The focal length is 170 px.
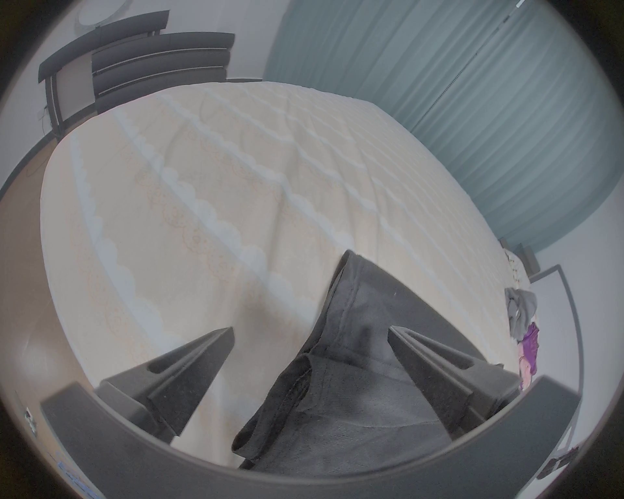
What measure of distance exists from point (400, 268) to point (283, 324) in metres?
0.148

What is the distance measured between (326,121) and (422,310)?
1.237 feet

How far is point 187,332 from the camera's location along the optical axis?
0.081 meters

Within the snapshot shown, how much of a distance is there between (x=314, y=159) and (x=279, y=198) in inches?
3.87

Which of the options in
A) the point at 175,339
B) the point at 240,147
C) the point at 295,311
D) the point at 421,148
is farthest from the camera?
the point at 421,148

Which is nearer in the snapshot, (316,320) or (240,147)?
(316,320)

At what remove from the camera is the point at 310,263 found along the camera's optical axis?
13.8 centimetres

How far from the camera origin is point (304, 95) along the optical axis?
1.197 ft

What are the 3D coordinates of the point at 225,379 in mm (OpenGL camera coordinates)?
(-51, -77, -78)

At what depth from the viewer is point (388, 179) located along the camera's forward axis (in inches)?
10.97

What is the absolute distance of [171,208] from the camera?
0.107 metres

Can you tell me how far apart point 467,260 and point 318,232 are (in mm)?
386

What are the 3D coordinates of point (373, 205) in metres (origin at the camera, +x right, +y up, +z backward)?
(0.083, 0.060, -0.215)

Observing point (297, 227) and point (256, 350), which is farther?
point (297, 227)

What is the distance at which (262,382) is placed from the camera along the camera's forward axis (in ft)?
0.283

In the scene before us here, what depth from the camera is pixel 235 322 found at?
9.6 centimetres

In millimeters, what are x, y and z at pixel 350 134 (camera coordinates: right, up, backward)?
(84, 249, -315)

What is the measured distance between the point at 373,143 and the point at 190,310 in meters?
0.452

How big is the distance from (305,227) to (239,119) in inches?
8.02

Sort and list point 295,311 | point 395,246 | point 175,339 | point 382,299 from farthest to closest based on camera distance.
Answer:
point 395,246, point 382,299, point 295,311, point 175,339

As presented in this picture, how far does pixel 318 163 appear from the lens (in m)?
0.209

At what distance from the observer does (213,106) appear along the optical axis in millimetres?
188

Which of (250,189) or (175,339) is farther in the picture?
(250,189)
